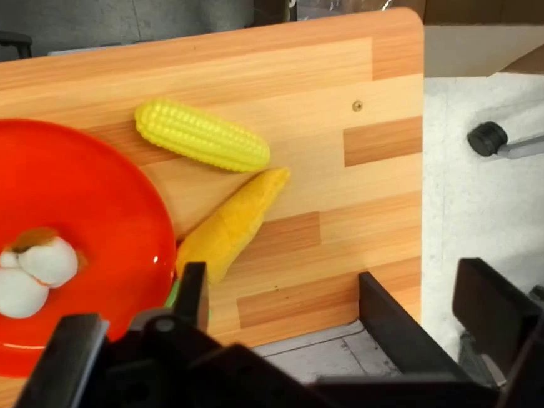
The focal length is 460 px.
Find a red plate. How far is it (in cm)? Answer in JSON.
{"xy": [13, 175], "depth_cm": 29.6}
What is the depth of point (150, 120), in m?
0.277
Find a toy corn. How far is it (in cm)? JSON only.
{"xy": [203, 137], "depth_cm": 28.5}
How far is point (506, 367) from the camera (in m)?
0.132
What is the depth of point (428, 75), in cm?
68.4
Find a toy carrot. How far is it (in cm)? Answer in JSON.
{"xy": [235, 225], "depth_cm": 31.3}
